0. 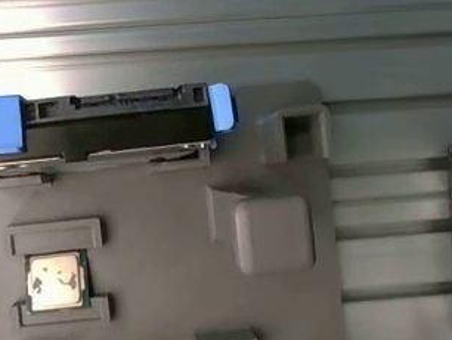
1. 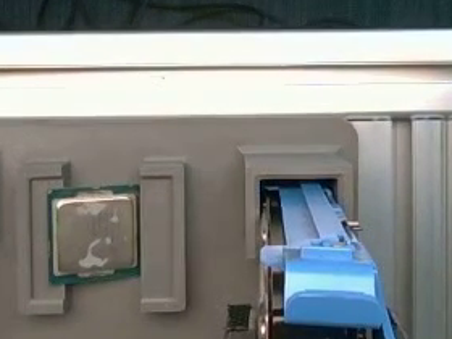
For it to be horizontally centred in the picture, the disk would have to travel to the left.
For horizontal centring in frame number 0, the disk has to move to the right.
